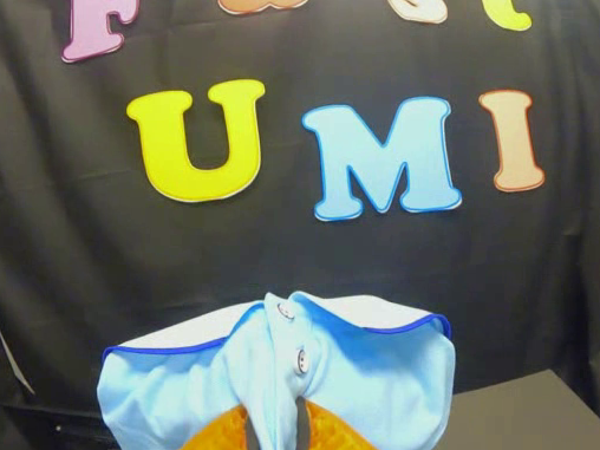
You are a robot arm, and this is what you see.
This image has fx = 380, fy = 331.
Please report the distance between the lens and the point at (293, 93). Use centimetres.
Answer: roughly 80.5 cm
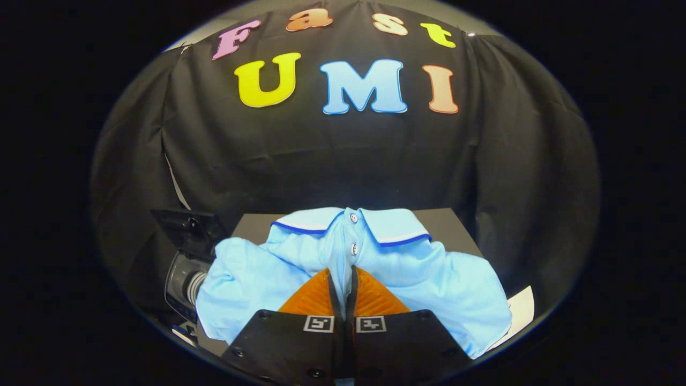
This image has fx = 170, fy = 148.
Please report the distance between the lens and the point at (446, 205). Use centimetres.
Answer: roughly 87.0 cm
